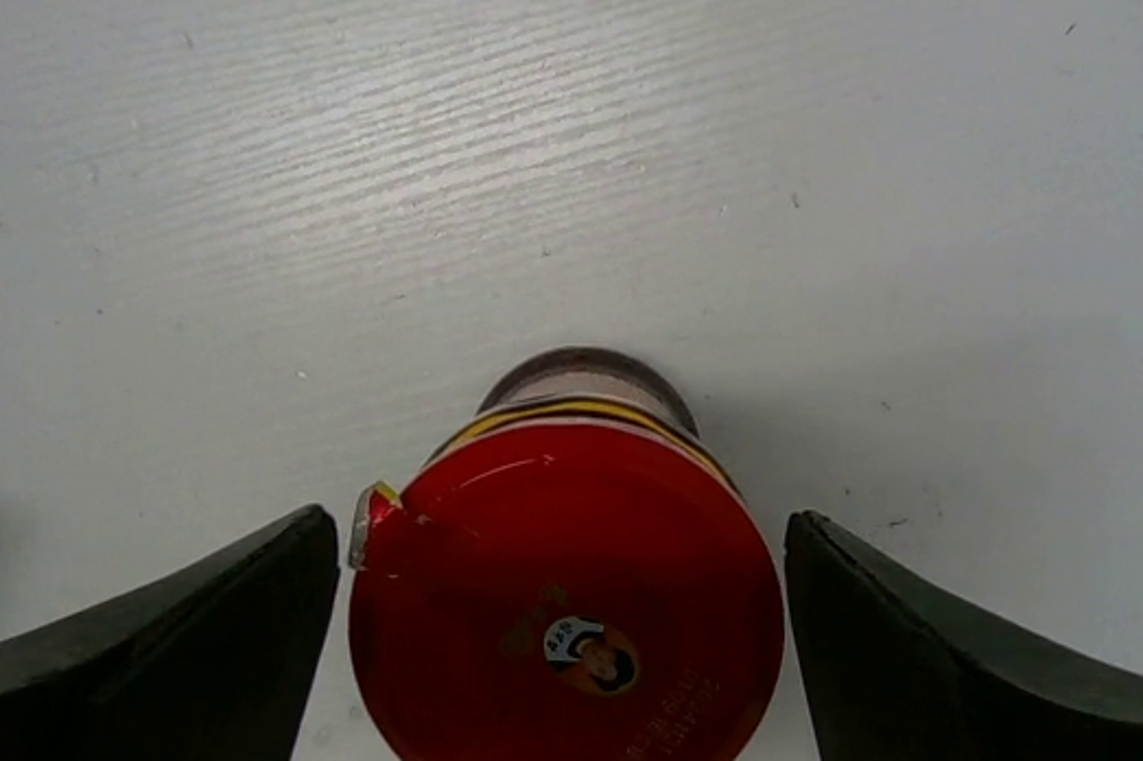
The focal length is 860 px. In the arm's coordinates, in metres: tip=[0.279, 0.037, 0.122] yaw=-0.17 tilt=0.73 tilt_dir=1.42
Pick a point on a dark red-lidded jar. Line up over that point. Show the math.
Dark red-lidded jar: at (564, 628)
Where the gripper would land: (561, 527)
Error right in the picture ≈ 0.002 m
Error up in the picture ≈ -0.008 m
Picture right, in the arm's axes = (cos(yaw), sin(yaw)) = (cos(-0.17), sin(-0.17)) = (0.986, -0.169)
Picture up, in the arm's axes = (-sin(yaw), cos(yaw)) = (0.169, 0.986)
Move = error right * picture right + error up * picture up = 0.002 * (0.986, -0.169) + (-0.008) * (0.169, 0.986) = (0.001, -0.008) m
Target = tip + move = (0.279, 0.037) + (0.001, -0.008) = (0.280, 0.029) m
Distance to move = sqrt(0.001^2 + (-0.008)^2) = 0.008 m
Lined up to begin with (within 0.02 m)? 0.008 < 0.02, so yes
